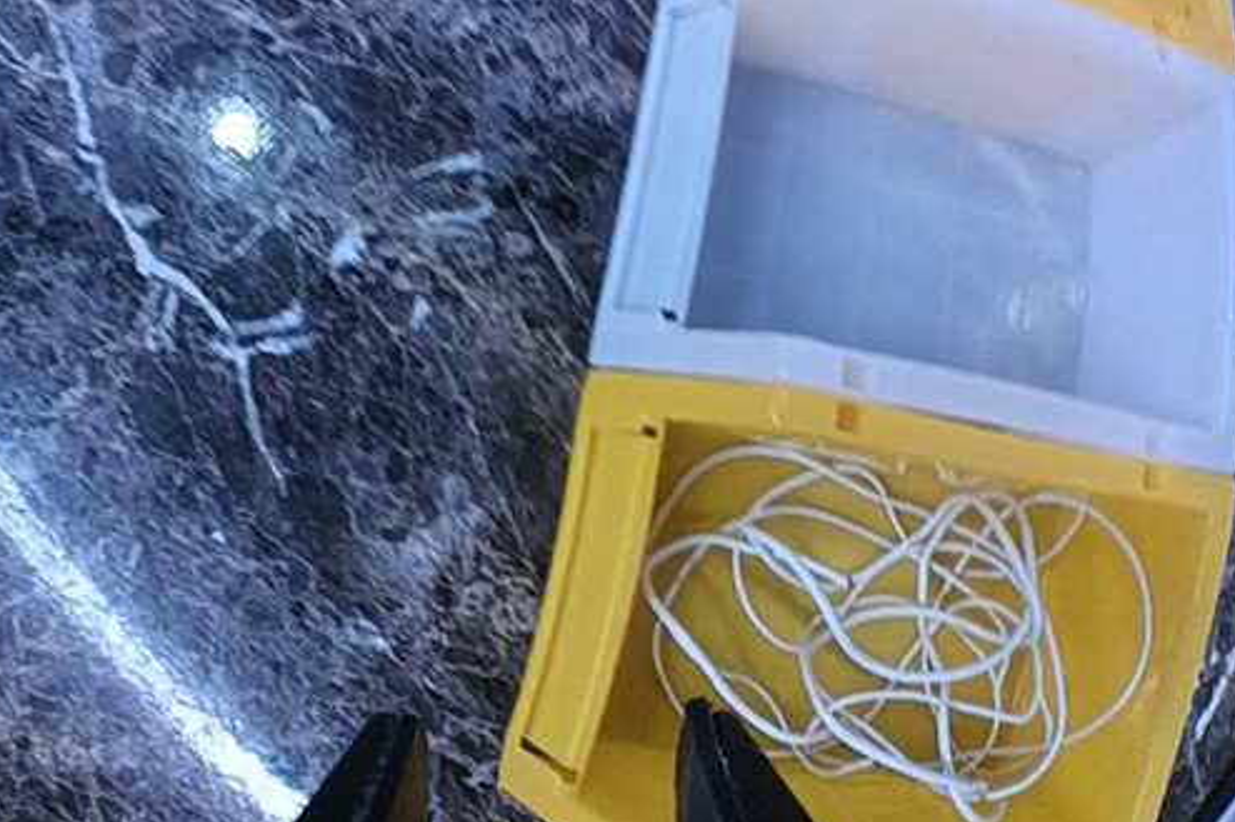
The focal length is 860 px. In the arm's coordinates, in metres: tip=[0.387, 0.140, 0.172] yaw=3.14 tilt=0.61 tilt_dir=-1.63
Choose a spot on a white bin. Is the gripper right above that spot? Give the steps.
White bin: pixel (931, 188)
Going straight down, the gripper lands at: (537, 593)
Error right in the picture ≈ 0.133 m
Error up in the picture ≈ 0.121 m
Picture right, in the arm's axes = (cos(yaw), sin(yaw)) = (cos(3.14), sin(3.14)) = (-1.000, 0.002)
Picture up, in the arm's axes = (-sin(yaw), cos(yaw)) = (-0.002, -1.000)
Move = error right × picture right + error up × picture up = 0.133 × (-1.000, 0.002) + 0.121 × (-0.002, -1.000) = (-0.133, -0.121) m
Target = tip + move = (0.387, 0.140) + (-0.133, -0.121) = (0.254, 0.019) m
Distance to move = √((-0.133)² + (-0.121)²) = 0.180 m
Lined up (within 0.02 m)? 0.180 ≥ 0.02, so no
